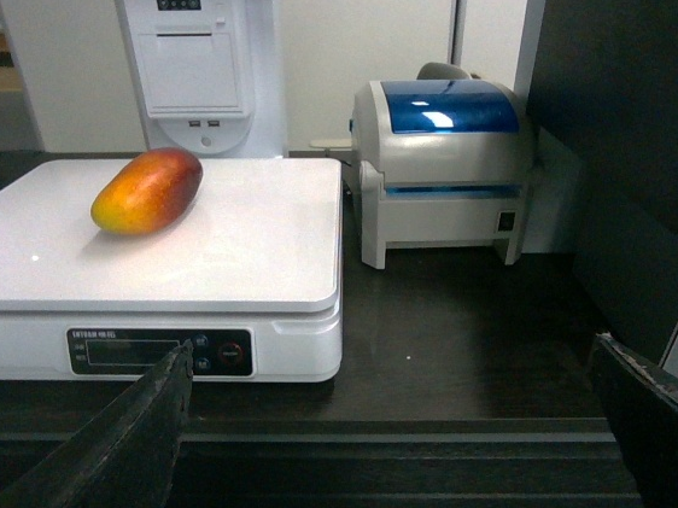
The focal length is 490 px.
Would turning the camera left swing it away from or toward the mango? Toward
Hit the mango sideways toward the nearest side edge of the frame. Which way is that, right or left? Left
